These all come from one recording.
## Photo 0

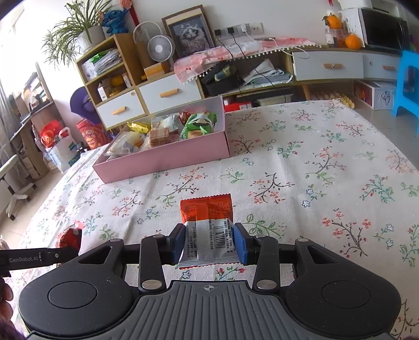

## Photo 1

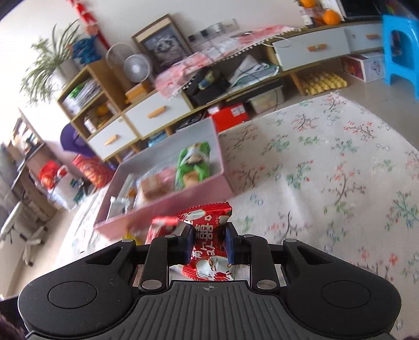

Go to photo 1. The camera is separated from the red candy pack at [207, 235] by 13 cm.
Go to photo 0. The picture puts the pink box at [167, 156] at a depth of 30 cm.
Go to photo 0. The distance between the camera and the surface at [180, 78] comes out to 98 cm.
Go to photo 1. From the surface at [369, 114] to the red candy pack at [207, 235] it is 32 cm.
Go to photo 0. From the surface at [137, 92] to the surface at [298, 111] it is 103 cm.
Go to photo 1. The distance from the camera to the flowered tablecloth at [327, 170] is 21 cm.
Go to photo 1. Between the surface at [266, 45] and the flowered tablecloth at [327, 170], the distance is 86 cm.
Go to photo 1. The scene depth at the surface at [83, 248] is 34 cm.
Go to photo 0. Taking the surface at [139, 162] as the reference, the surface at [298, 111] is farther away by 5 cm.
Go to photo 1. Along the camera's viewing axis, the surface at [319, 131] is 27 cm out.
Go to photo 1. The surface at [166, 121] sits 108 cm from the camera.
